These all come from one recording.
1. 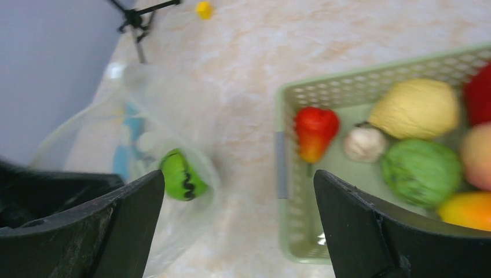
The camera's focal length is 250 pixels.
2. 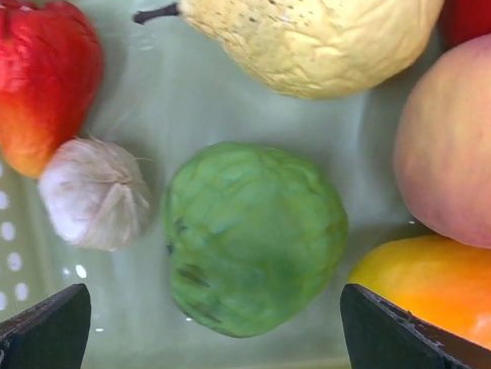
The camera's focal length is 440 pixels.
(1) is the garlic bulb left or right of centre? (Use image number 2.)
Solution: Left.
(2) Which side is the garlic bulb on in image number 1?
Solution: Right.
